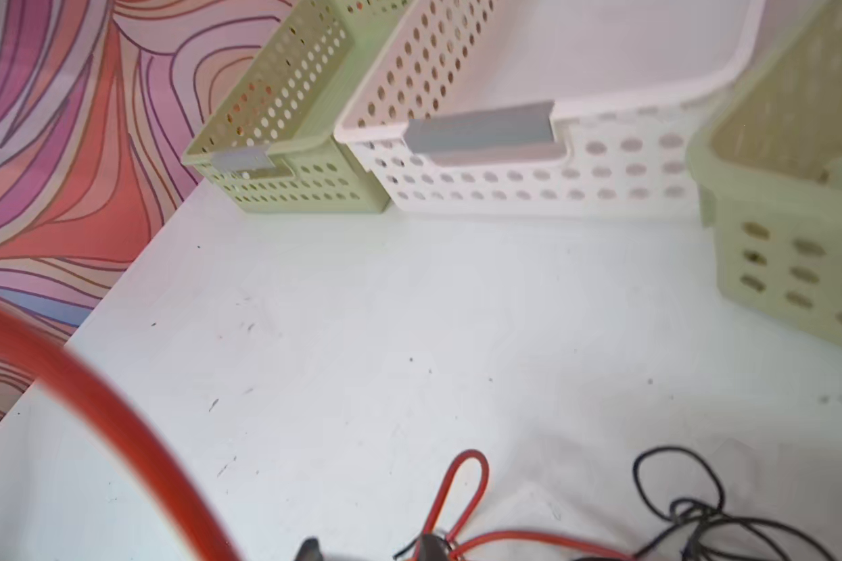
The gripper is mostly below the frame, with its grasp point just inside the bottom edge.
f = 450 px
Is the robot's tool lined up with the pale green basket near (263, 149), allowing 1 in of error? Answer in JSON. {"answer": false}
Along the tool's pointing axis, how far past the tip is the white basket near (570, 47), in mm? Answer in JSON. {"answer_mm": 323}
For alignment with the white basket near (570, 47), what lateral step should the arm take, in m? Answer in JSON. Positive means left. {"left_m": -0.162}
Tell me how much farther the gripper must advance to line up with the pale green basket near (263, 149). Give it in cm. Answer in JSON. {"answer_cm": 29.4}
